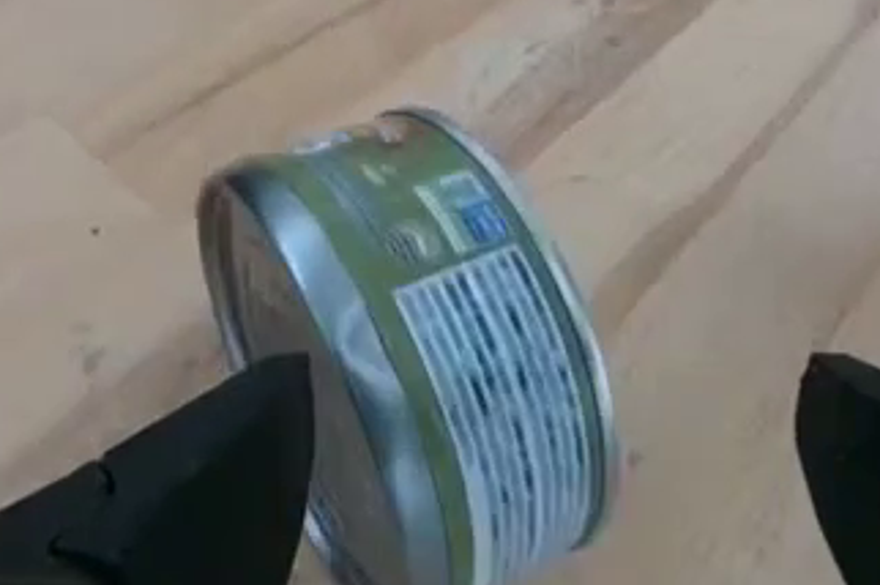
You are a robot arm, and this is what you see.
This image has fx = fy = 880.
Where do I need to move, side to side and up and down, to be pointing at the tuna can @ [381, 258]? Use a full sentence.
The horizontal and vertical correction to target the tuna can @ [381, 258] is 2.2 cm to the left and 1.1 cm up.
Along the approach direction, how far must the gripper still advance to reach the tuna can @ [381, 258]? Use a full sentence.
Ignoring sideways offset, the tuna can @ [381, 258] is ahead of the fingertips along the tool axis by 1.5 cm.
